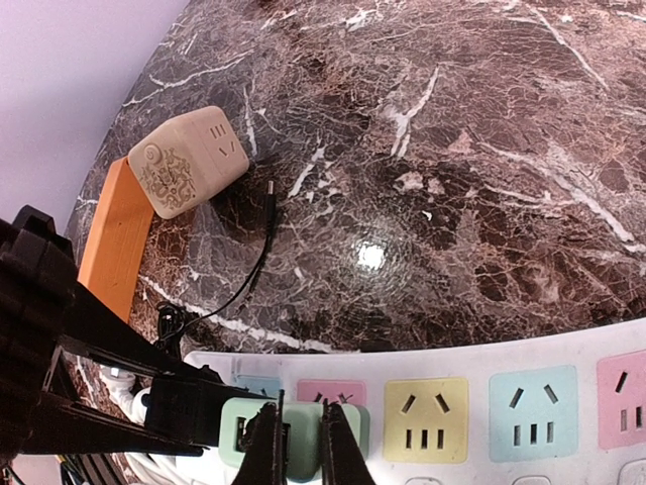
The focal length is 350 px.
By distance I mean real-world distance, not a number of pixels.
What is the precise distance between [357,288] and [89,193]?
0.443 meters

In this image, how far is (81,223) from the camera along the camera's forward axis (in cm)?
41.8

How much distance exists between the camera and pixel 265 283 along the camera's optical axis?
0.214 meters

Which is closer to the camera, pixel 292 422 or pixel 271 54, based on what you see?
pixel 292 422

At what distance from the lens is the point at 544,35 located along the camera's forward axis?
6.13 inches

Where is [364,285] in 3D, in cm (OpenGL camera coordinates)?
(2.7, -2.2, -18.0)

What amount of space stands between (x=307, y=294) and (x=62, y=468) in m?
0.443

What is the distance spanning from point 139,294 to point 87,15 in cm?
47.7

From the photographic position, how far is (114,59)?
45.4cm

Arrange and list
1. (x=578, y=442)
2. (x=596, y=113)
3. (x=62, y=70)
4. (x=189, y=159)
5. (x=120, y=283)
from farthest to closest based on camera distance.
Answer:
(x=62, y=70), (x=120, y=283), (x=189, y=159), (x=596, y=113), (x=578, y=442)

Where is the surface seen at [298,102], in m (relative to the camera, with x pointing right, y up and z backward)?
(-0.011, 0.105, -0.245)

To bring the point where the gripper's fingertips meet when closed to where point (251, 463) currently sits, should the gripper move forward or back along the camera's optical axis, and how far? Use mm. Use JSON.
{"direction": "back", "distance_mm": 31}

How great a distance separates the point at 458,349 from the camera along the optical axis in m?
0.121

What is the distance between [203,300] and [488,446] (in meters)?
0.202

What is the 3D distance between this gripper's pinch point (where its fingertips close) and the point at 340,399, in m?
0.047

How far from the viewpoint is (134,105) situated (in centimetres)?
42.7

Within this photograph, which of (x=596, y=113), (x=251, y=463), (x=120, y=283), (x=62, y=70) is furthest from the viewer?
(x=62, y=70)

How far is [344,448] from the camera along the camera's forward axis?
6.9cm

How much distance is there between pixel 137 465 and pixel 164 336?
122 millimetres

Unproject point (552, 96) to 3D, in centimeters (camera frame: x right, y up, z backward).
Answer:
(13.2, 8.1, -14.8)

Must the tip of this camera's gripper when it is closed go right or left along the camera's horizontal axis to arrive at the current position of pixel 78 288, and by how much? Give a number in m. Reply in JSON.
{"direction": "left", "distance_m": 0.081}

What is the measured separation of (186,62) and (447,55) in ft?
1.081

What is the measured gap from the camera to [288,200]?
223 mm

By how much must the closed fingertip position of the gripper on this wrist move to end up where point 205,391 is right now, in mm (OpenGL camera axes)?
(-40, -2, -21)

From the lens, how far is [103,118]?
472 mm

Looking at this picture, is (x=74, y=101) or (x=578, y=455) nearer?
(x=578, y=455)

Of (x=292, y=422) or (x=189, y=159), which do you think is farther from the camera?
(x=189, y=159)
